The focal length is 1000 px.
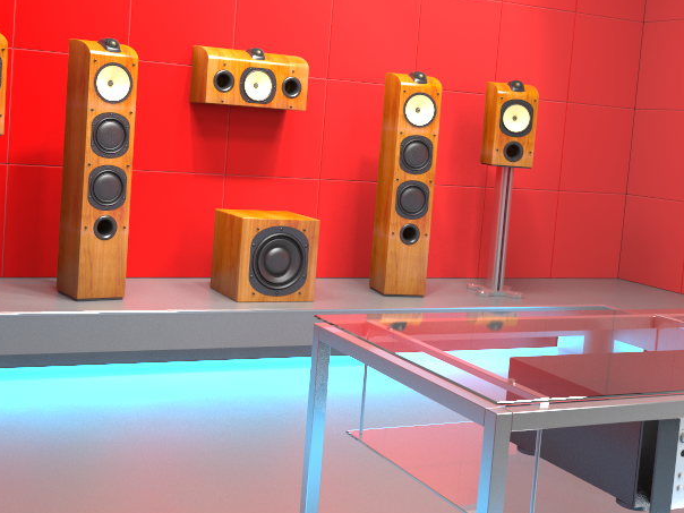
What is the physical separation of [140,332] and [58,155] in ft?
3.37

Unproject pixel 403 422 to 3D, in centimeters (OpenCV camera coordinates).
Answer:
(22, 59, 357)

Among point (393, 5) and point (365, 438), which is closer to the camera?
point (365, 438)

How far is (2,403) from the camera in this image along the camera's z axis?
3.42 metres

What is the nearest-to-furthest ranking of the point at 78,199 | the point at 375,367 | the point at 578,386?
the point at 578,386 → the point at 375,367 → the point at 78,199

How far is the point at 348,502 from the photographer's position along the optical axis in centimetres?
278

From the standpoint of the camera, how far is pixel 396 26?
5.07m

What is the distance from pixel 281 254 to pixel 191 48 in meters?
1.10

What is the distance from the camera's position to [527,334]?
1.74m

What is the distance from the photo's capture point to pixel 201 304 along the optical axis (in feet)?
13.6

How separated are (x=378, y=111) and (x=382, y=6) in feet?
1.74

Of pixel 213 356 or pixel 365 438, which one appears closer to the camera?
pixel 365 438

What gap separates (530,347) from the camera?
1.63m

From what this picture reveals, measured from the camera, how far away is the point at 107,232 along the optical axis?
13.3ft

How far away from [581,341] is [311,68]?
11.2ft

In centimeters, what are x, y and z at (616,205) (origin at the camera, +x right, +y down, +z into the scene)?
(161, -30, 589)

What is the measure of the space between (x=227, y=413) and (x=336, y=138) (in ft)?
6.31

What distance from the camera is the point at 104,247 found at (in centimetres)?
402

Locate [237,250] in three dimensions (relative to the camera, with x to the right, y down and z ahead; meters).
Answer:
(-0.44, -0.02, 4.25)

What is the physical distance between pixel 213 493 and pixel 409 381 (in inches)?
57.0

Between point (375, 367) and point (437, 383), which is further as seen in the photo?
point (375, 367)

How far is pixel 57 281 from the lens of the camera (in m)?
4.16

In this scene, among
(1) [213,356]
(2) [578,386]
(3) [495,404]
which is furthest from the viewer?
(1) [213,356]
